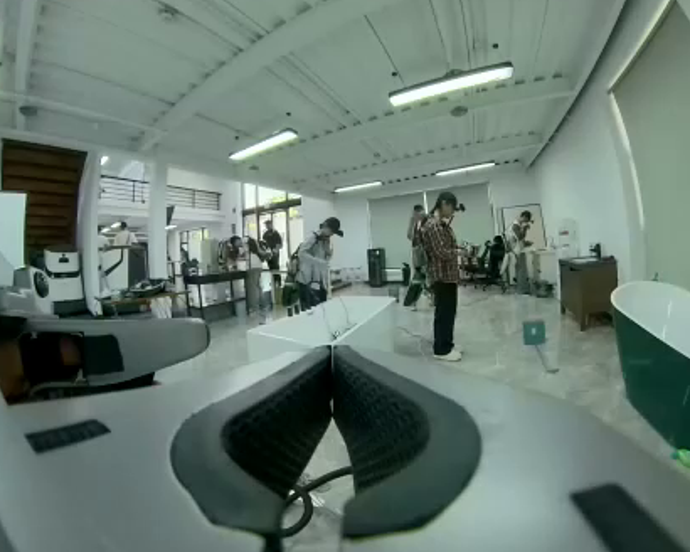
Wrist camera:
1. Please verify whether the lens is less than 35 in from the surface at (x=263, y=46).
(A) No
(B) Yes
(A) No
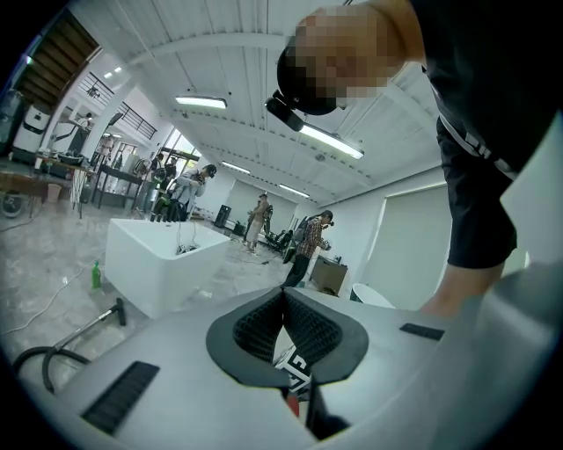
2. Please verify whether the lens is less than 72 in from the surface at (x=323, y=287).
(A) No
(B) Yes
(A) No
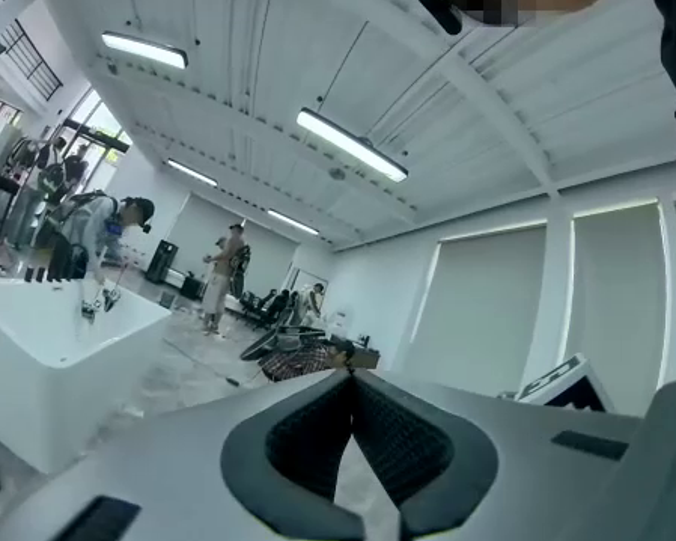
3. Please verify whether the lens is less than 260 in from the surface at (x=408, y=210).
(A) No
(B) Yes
(B) Yes
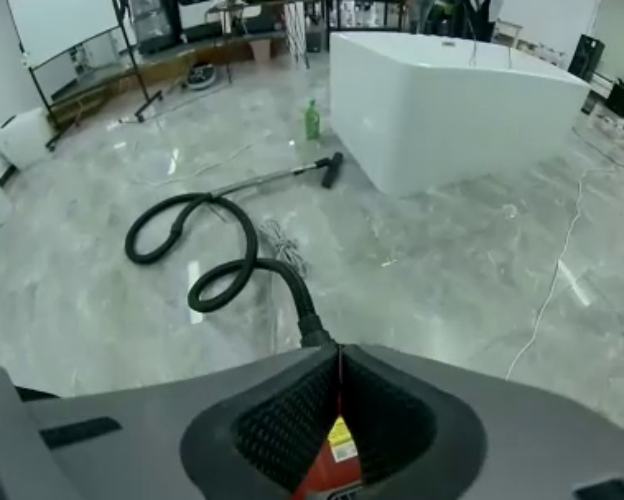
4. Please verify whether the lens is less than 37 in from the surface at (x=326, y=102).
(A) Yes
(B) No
(B) No
